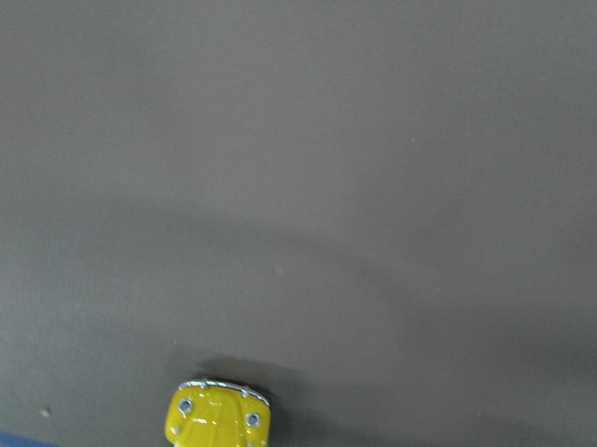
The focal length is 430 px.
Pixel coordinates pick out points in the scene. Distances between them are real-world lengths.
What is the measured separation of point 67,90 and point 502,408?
0.243 meters

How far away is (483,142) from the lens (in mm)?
170

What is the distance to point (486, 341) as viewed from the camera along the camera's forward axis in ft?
0.655

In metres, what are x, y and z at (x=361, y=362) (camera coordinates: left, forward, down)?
(-0.030, 0.207, 0.066)

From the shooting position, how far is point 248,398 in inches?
7.96

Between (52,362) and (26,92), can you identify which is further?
(52,362)

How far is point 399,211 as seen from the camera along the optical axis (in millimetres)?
181

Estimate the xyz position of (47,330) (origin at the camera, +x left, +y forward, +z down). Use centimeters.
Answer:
(12.3, 21.2, 5.2)

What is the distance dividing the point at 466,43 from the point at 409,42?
2.1cm

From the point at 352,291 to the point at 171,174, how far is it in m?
0.094

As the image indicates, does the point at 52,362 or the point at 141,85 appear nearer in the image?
the point at 141,85

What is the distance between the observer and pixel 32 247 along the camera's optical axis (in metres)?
0.197

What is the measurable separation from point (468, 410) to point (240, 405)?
0.367 feet

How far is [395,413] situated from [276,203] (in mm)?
123

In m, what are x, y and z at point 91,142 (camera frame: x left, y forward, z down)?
(0.085, 0.179, -0.034)

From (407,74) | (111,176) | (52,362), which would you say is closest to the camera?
(407,74)

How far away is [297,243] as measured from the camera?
0.189 meters

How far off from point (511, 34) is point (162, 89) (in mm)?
132

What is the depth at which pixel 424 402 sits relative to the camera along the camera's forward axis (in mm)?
213

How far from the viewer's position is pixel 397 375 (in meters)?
0.209

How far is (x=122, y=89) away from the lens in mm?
171

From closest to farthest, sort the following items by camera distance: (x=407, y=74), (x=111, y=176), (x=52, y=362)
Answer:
(x=407, y=74) → (x=111, y=176) → (x=52, y=362)

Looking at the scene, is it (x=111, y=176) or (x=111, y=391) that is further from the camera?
(x=111, y=391)
